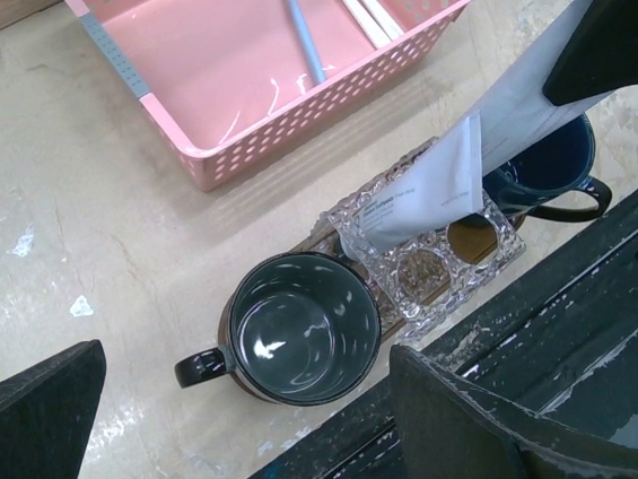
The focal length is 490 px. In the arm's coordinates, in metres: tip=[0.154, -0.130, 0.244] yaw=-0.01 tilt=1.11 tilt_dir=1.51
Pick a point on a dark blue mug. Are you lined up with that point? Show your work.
Dark blue mug: pixel (547, 173)
Where the gripper would land if lowered vertically: (226, 386)
Offset right in the image ~ 0.240 m
Offset up in the image ~ 0.160 m
Image right, in the arm's axes = (cos(yaw), sin(yaw)) = (cos(-0.01), sin(-0.01)) = (1.000, -0.010)
Image up, in the arm's axes = (-sin(yaw), cos(yaw)) = (0.010, 1.000)
Move = offset right * image right + offset up * image up = 0.240 * (1.000, -0.010) + 0.160 * (0.010, 1.000) = (0.242, 0.158) m
Goal = tip + move = (0.154, -0.130) + (0.242, 0.158) = (0.396, 0.028) m
Length of the move = sqrt(0.242**2 + 0.158**2) = 0.289 m
Lined up (within 0.02 m)? 0.289 >= 0.02, so no
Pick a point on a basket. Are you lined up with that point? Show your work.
Basket: pixel (234, 105)
Where the gripper would land if lowered vertically: (226, 386)
Offset right in the image ~ -0.001 m
Offset up in the image ~ 0.247 m
Image right, in the arm's axes = (cos(yaw), sin(yaw)) = (cos(-0.01), sin(-0.01)) = (1.000, -0.010)
Image up, in the arm's axes = (-sin(yaw), cos(yaw)) = (0.010, 1.000)
Move = offset right * image right + offset up * image up = -0.001 * (1.000, -0.010) + 0.247 * (0.010, 1.000) = (0.001, 0.247) m
Goal = tip + move = (0.154, -0.130) + (0.001, 0.247) = (0.155, 0.117) m
Length of the move = sqrt(0.001**2 + 0.247**2) = 0.247 m
Lined up (within 0.02 m)? 0.247 >= 0.02, so no
